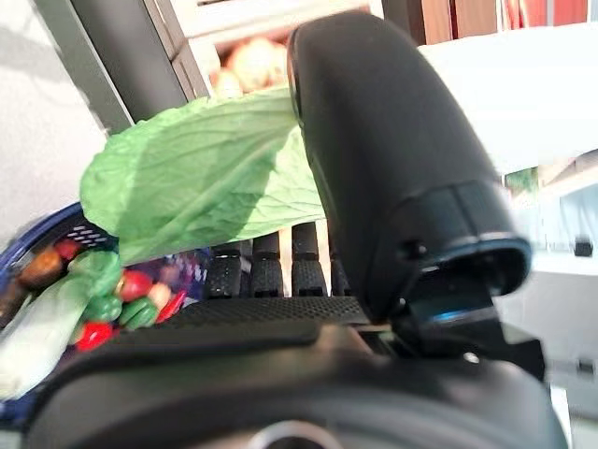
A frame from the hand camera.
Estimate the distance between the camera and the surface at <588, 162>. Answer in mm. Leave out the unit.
582
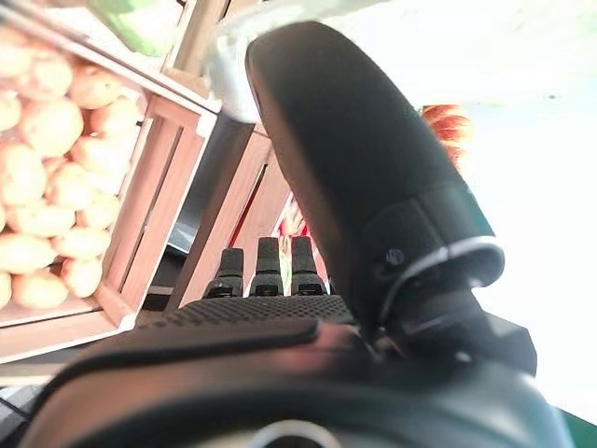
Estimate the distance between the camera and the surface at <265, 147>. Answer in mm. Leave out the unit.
420
